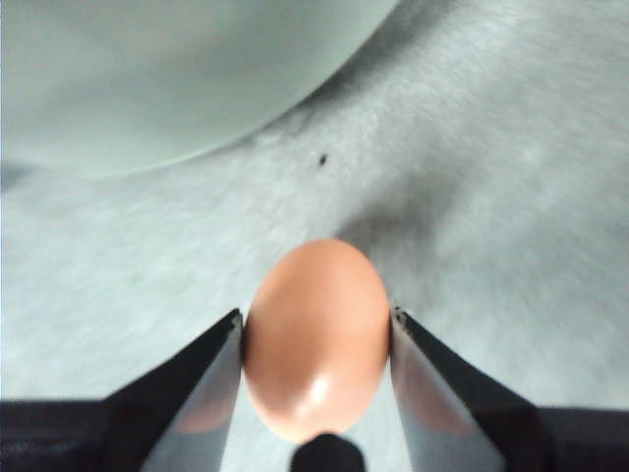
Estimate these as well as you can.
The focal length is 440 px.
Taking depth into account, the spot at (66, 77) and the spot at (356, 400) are 10.3 cm apart.
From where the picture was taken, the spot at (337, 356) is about 10.8 cm away.
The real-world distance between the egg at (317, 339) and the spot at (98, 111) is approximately 7.3 cm.
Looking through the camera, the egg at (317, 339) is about 10.8 cm away.
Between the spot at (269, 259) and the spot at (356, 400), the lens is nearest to the spot at (356, 400).
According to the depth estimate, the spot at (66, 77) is 10.1 cm from the camera.
